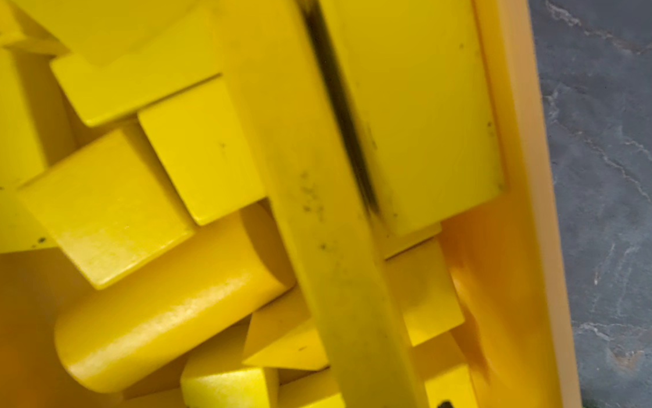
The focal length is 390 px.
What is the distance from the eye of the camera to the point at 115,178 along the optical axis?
0.110m

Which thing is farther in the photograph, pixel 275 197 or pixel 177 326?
pixel 177 326

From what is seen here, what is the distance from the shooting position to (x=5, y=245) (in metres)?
0.123

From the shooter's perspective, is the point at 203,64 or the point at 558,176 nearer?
the point at 203,64

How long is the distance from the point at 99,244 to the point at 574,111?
0.522ft

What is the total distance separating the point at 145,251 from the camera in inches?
4.49

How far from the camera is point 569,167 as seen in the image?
0.141 m

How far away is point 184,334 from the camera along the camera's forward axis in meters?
0.120

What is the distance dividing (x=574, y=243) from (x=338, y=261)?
0.421ft

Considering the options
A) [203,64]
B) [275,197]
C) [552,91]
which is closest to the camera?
[275,197]

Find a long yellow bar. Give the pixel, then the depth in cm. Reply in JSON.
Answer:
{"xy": [314, 208], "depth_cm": 6.9}

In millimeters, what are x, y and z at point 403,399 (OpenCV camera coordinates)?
(15, 35, 74)

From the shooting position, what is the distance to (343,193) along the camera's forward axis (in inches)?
2.70

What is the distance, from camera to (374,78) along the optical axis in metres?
0.073

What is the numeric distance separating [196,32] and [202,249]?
52 millimetres

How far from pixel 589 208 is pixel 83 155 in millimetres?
171

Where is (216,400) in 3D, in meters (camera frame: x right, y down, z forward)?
(-0.032, 0.057, 0.129)

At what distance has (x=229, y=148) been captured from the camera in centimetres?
10.8
